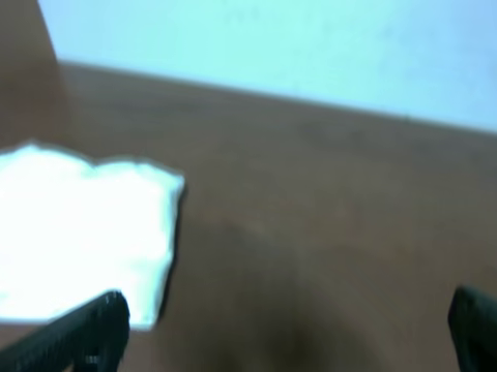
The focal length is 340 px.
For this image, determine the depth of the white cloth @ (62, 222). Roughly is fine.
About 32 centimetres.
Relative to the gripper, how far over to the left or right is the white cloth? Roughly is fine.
Left 21 centimetres.
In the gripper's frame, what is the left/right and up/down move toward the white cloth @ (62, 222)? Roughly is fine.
Left 21 centimetres, down 10 centimetres.
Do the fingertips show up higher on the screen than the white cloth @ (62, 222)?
No.
